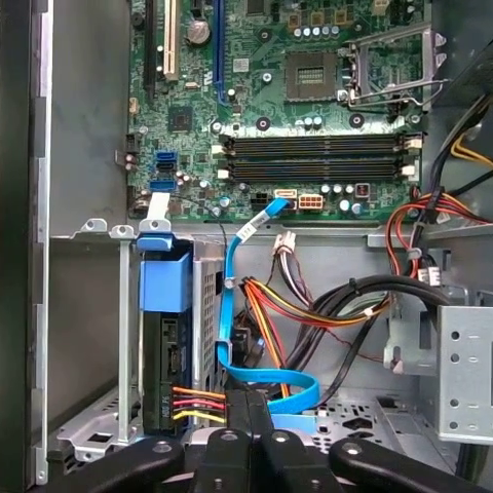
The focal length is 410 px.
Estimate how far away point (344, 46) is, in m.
0.32
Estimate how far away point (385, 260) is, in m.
0.33
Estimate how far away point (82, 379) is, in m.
0.28
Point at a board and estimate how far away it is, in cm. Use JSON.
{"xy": [184, 122], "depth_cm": 35.0}
